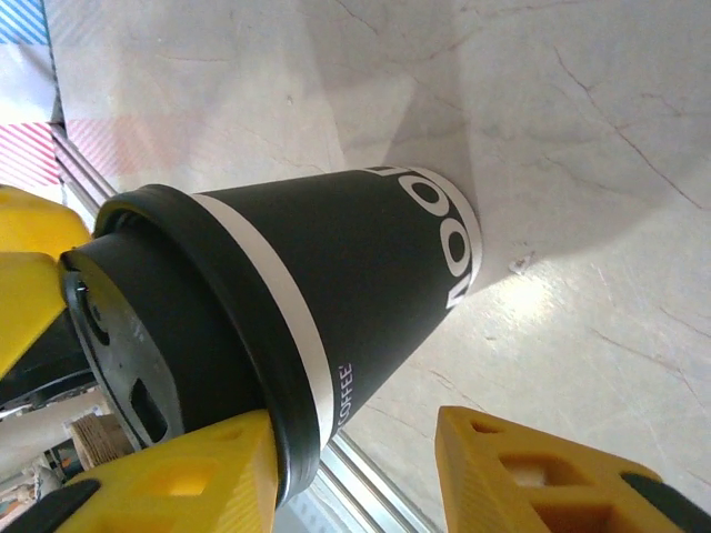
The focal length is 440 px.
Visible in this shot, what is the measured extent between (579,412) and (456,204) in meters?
0.089

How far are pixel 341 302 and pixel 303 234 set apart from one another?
0.018 m

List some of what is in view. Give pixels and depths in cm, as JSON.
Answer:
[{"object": "cup", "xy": [333, 267], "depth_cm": 10.0}]

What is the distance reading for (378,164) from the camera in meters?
0.190

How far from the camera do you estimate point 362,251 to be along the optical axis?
0.108 metres

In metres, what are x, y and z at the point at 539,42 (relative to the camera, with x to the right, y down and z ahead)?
(0.058, -0.069, 0.132)

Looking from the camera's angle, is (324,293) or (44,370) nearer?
(324,293)

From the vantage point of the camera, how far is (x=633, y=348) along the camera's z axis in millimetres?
139

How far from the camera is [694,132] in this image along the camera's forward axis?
0.370ft

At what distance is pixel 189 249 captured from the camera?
0.084 metres

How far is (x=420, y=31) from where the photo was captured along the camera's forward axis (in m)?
0.158

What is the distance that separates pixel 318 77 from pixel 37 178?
1.780 ft

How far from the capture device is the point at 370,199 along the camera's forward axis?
12.4cm

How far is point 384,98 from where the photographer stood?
0.177 metres

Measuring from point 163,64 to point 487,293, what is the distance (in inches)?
10.41

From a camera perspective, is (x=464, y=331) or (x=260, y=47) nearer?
(x=464, y=331)

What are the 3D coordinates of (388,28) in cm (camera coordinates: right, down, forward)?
(1.5, -9.2, 16.7)

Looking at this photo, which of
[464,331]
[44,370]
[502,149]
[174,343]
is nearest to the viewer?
[174,343]
